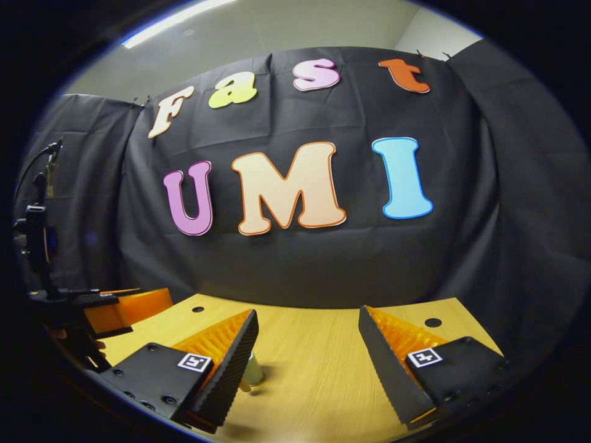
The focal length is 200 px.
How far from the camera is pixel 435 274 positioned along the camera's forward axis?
530mm

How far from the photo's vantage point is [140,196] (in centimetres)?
75.9

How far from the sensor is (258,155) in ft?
2.09

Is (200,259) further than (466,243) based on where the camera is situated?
Yes

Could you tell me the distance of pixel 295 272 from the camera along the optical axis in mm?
659

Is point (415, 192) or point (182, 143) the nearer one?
point (415, 192)

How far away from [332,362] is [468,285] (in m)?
0.59

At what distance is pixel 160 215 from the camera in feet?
2.54

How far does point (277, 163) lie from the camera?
2.075 ft

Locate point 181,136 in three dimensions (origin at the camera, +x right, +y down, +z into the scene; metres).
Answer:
(-0.516, -0.431, 0.702)

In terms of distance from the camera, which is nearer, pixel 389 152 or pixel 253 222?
pixel 389 152

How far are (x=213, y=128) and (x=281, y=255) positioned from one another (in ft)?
2.05

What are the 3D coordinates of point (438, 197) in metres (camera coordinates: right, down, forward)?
(0.457, -0.093, 0.512)

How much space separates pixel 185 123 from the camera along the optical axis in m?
0.69

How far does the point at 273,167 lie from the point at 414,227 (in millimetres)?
508

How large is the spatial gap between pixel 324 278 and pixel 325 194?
315 millimetres

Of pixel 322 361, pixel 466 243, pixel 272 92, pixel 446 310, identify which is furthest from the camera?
pixel 272 92

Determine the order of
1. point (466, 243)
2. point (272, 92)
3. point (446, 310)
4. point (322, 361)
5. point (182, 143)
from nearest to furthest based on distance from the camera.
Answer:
point (322, 361)
point (446, 310)
point (466, 243)
point (272, 92)
point (182, 143)

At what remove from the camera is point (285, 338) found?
47.5 cm

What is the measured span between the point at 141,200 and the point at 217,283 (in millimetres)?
613

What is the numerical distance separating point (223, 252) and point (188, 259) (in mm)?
202

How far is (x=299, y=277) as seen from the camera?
25.88 inches

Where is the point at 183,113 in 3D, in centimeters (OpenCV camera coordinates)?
(-54.9, -58.7, 69.4)
